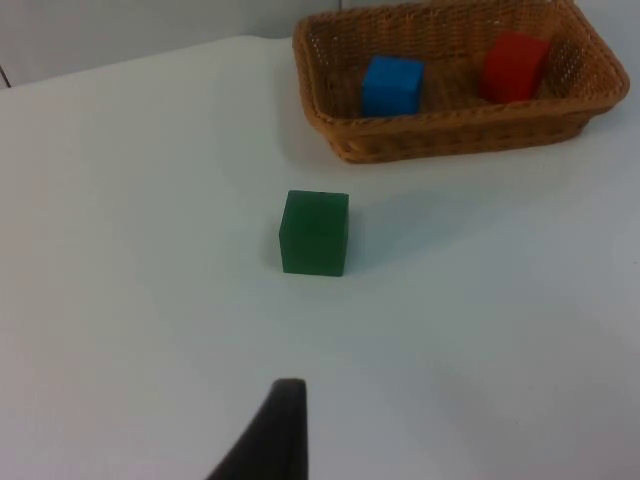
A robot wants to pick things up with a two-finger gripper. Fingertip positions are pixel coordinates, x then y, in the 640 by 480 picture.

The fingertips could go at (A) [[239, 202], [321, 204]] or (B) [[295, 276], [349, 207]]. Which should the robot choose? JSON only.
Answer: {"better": "B", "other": "slips"}

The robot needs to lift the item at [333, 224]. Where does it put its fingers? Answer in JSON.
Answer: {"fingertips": [[273, 235], [359, 240]]}

